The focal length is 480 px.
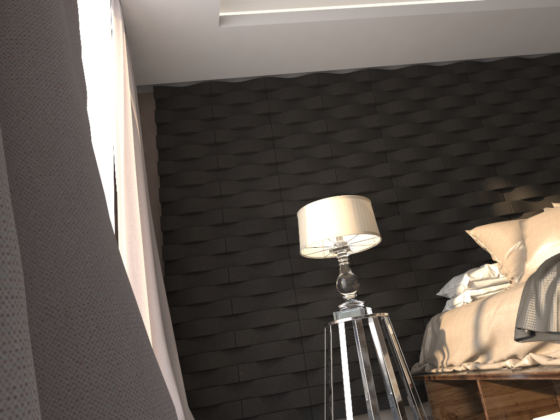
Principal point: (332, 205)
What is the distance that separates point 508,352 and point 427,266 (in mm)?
1405

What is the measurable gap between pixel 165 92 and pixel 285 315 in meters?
1.80

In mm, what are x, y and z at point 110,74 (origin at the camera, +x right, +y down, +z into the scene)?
(-1006, -592, 2180)

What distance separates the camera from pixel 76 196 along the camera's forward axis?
15.0 inches

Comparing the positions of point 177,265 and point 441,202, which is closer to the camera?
point 177,265

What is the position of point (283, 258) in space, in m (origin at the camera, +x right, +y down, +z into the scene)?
(-0.33, 0.35, 3.16)

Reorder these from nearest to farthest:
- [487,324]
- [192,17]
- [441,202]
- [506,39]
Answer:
[487,324]
[192,17]
[441,202]
[506,39]

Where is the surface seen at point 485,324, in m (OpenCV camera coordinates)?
(0.67, 0.52, 2.11)

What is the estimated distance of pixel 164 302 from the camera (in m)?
2.68

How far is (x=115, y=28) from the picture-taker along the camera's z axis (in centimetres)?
253

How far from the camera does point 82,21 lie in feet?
4.87

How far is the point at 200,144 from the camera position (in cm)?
336

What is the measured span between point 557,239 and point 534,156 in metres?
1.51

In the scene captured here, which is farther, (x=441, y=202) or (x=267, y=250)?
(x=441, y=202)

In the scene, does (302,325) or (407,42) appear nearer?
(302,325)

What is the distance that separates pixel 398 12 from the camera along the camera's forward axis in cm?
321

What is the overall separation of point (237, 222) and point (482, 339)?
175cm

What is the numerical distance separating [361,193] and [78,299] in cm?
305

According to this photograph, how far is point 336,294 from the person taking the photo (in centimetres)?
311

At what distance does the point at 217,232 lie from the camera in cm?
317

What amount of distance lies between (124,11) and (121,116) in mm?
816

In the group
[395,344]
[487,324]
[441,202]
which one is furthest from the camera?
[441,202]

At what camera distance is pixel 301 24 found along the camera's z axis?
312 centimetres
